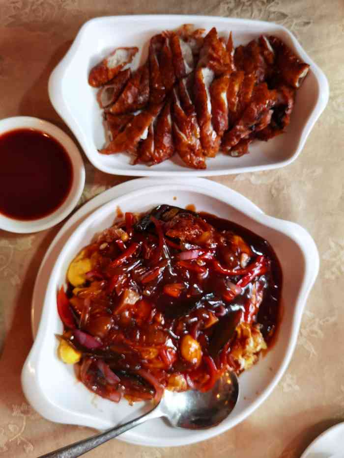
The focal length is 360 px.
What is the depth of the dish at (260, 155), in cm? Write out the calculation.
Edges: (47, 91), (328, 91)
True size: about 25.8 cm
Size in pixels = 328 - 47 = 281 px
Depth = focal length * true size / size in pixels = 360 * 25.8 / 281 = 33.1 cm
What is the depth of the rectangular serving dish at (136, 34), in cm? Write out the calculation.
Edges: (48, 95), (328, 95)
True size: about 25.7 cm
Size in pixels = 328 - 48 = 280 px
Depth = focal length * true size / size in pixels = 360 * 25.7 / 280 = 33.0 cm
